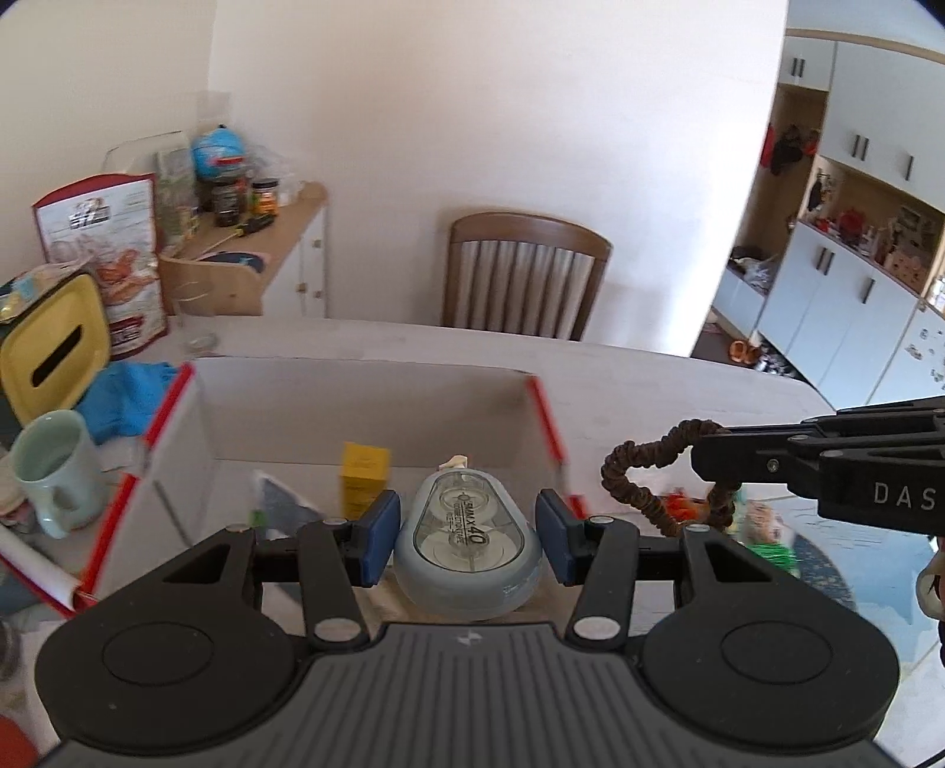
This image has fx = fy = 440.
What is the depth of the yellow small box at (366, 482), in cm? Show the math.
Physical size ≈ 3.2 cm
Edges: (341, 480), (387, 485)
Size in pixels = √((387 − 341)² + (485 − 480)²) = 46 px
Depth = focal length × physical size ÷ size in pixels = 440 × 3.2 ÷ 46 = 30.6 cm
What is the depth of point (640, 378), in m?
0.58
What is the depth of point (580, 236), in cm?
109.7
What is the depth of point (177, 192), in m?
0.63
